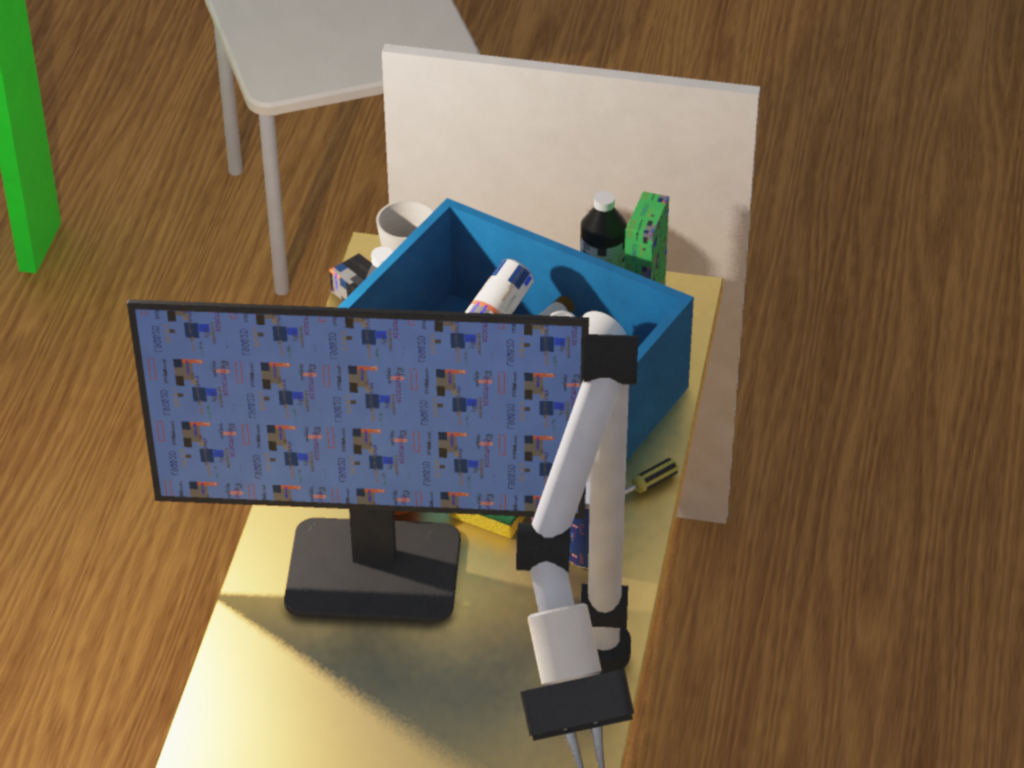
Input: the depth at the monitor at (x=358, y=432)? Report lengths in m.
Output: approx. 3.24 m
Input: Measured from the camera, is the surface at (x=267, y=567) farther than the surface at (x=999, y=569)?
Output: no
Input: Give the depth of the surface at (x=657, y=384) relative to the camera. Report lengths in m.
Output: approx. 3.56 m
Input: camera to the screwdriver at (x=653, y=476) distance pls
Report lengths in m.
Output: approx. 3.51 m
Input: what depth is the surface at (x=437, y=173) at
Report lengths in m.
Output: approx. 4.15 m
